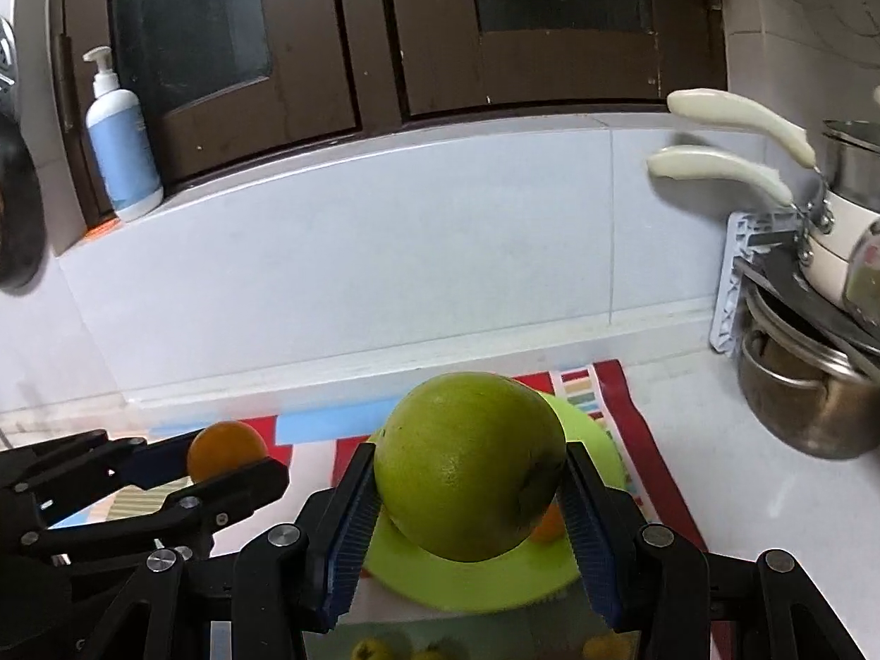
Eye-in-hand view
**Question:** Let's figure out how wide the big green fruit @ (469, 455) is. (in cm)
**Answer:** 4.4

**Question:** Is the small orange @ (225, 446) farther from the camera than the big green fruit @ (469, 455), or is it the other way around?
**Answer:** small orange

